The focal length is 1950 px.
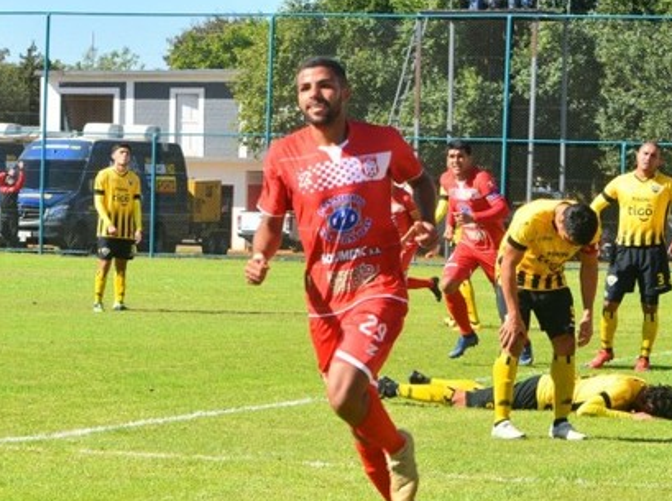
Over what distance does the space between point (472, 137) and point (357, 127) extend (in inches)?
1342

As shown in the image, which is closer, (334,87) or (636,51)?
(334,87)

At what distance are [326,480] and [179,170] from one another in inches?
1410

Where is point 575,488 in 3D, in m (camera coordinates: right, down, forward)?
(1.24, 1.24, 10.11)

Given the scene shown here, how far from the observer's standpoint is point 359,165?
846cm

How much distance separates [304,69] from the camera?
27.5ft

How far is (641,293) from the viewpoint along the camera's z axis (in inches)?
729

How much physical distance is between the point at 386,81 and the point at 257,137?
12.1ft

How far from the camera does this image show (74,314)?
2364 cm

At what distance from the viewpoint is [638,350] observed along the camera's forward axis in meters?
20.3

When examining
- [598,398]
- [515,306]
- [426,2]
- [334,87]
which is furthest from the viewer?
[426,2]

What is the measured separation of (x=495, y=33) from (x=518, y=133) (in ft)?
7.82

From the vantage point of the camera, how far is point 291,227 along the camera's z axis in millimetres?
40950

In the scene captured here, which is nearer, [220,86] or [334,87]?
[334,87]

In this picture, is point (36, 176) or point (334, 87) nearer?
point (334, 87)

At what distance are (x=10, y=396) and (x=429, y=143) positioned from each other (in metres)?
28.7

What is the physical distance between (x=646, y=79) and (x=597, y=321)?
1921 centimetres

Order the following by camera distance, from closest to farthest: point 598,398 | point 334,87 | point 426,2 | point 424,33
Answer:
1. point 334,87
2. point 598,398
3. point 424,33
4. point 426,2

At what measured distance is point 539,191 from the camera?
139 ft

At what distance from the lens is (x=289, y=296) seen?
1161 inches

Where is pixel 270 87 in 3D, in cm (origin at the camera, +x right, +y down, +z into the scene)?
(-143, -354, 4251)

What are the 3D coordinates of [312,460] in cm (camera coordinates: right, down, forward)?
(-13, 119, 1106)

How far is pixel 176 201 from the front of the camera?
147ft
